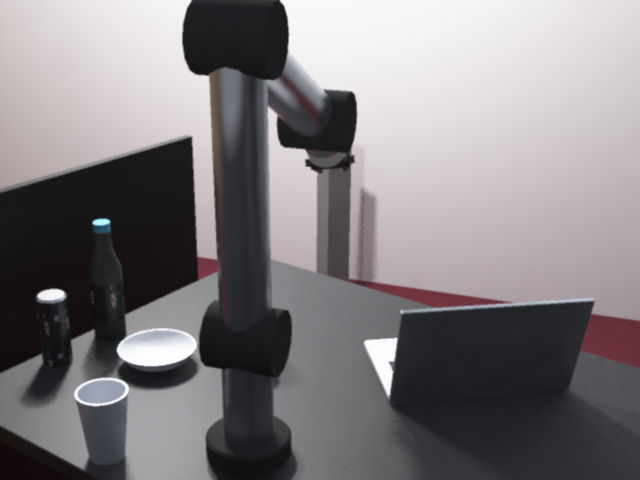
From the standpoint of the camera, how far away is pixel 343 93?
144.7cm

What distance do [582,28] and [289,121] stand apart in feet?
7.67

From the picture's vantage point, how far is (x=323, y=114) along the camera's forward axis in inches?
55.22

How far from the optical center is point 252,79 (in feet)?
3.78

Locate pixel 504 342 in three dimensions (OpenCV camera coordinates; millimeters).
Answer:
(300, 167, 1484)

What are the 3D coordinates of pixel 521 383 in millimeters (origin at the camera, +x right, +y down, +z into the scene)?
(342, 243, 1549)

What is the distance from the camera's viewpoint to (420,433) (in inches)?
57.26

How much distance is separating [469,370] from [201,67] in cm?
68.8

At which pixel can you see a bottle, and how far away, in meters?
[106, 287], 1.695 meters

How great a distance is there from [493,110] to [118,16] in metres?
1.68

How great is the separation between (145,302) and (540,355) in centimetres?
102.1

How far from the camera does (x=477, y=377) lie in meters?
1.52

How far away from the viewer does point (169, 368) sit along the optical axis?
1.61 metres

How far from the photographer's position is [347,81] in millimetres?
3762

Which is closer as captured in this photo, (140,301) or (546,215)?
(140,301)

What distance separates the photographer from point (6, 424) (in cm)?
146.8

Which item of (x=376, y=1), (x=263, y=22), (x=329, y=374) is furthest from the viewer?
(x=376, y=1)

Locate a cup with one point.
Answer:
(103, 419)

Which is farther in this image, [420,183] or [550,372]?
[420,183]
